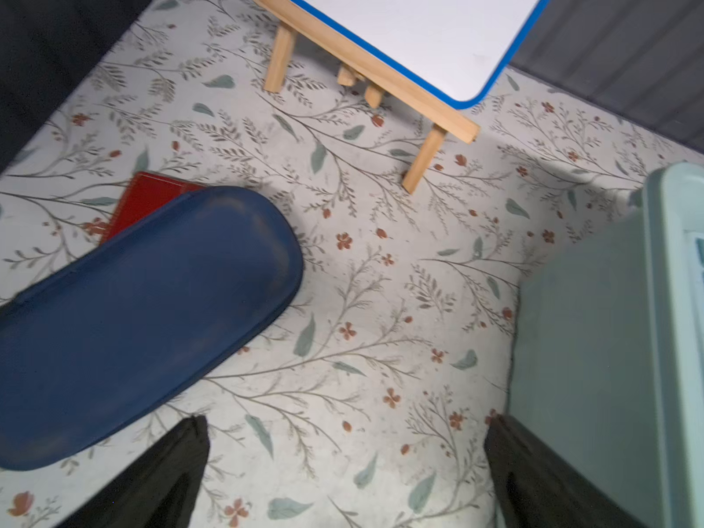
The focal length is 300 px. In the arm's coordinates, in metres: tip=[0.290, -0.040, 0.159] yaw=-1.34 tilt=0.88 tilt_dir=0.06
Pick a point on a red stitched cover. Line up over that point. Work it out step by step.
Red stitched cover: at (151, 189)
Where the gripper would land: (307, 410)
Gap right in the picture ≈ -0.136 m
Gap up in the picture ≈ 0.157 m
Picture right, in the arm's axes = (cos(yaw), sin(yaw)) = (cos(-1.34), sin(-1.34)) = (0.229, -0.973)
Picture up, in the arm's axes = (-sin(yaw), cos(yaw)) = (0.973, 0.229)
Move = gap right · picture right + gap up · picture up = -0.136 · (0.229, -0.973) + 0.157 · (0.973, 0.229) = (0.122, 0.168) m
New position = tip + move = (0.290, -0.040) + (0.122, 0.168) = (0.412, 0.128) m
Distance to move = √(0.122² + 0.168²) = 0.208 m
Lined up before the move (within 0.02 m)? 0.208 ≥ 0.02, so no
